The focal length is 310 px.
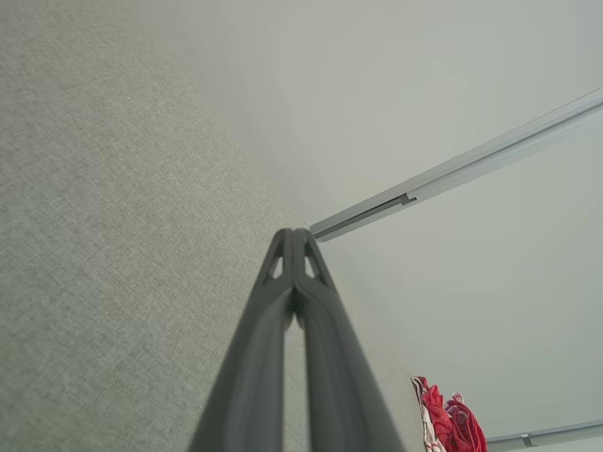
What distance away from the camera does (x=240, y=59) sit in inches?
24.54

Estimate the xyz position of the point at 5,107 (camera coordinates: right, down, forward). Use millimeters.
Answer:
(-164, -66, 164)

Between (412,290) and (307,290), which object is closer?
(307,290)

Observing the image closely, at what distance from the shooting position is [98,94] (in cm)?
22.6

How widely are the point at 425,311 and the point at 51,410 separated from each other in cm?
91.0

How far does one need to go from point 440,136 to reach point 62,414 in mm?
697

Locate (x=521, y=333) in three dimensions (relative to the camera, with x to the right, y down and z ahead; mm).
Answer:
(621, 302, 867)

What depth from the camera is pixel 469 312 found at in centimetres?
86.7

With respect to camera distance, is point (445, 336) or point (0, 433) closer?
point (0, 433)

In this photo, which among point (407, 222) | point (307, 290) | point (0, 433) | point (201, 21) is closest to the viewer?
point (307, 290)

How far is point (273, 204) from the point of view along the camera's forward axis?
0.390m

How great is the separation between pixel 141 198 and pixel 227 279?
9.0 cm

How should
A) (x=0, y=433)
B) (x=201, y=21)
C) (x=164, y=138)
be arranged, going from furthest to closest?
(x=201, y=21) > (x=164, y=138) > (x=0, y=433)

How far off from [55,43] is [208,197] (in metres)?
0.156

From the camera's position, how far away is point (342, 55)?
589mm

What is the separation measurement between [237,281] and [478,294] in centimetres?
78.4

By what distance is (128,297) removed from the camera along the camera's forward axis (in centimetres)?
18.1

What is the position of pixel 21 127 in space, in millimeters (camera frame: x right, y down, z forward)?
(-157, -55, 167)

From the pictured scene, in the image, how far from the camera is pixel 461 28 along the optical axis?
535 mm

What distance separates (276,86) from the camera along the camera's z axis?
0.640 m

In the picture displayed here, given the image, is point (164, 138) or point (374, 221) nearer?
point (164, 138)

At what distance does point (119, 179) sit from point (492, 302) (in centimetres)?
92.6

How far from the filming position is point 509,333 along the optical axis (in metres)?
0.876
